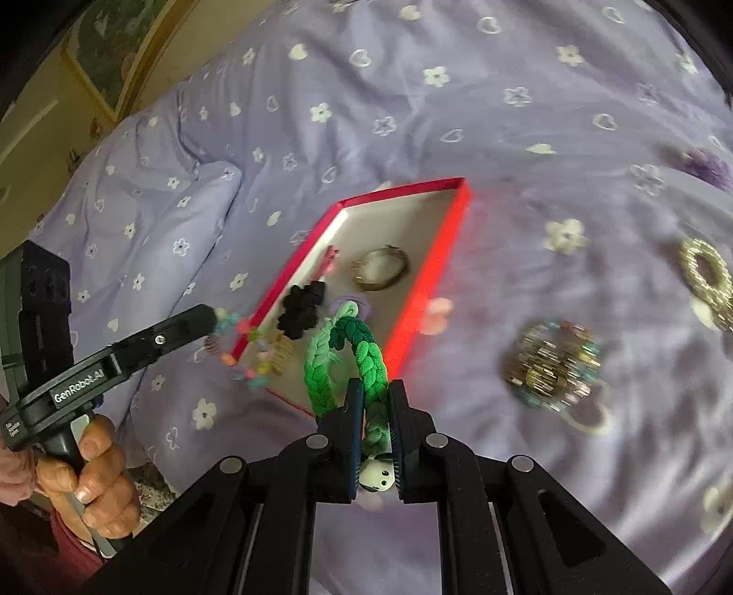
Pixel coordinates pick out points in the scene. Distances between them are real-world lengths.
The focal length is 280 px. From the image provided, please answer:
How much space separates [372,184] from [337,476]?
1.418 ft

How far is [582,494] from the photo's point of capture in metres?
0.093

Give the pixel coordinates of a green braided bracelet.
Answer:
(347, 352)

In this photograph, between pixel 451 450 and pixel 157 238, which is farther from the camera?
pixel 157 238

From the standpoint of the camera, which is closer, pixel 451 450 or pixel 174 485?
pixel 451 450

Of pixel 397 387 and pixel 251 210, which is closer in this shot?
pixel 397 387

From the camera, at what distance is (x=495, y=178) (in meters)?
0.277

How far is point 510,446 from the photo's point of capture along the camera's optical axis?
0.135 metres

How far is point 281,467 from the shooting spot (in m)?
0.065

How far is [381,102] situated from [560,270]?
0.432 metres

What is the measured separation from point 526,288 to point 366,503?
0.619 ft

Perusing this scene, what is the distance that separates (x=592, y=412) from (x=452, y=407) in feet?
0.300

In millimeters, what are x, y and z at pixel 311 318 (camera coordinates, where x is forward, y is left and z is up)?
(286, 64, -5)

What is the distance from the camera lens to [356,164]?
0.450 m

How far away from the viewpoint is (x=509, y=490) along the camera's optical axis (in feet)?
0.194

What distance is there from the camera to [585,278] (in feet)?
0.557

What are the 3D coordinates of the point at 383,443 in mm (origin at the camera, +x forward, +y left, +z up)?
(110, -4, -55)

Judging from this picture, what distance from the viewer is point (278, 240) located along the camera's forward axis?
0.462 m
